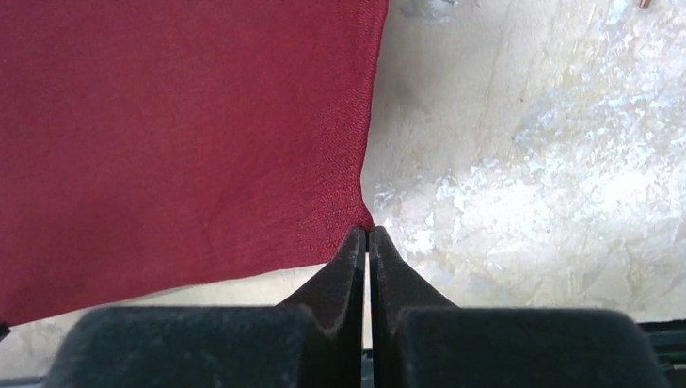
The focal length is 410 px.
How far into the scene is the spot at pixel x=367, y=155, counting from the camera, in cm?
That's 30.5 cm.

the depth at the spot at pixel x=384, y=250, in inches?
Its depth is about 4.6 in.

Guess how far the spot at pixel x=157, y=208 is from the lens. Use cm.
36.1 cm, roughly.

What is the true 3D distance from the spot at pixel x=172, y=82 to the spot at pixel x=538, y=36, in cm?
Somewhere around 26.1 cm.

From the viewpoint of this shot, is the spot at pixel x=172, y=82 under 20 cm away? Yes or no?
No

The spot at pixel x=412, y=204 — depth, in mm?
302 mm.

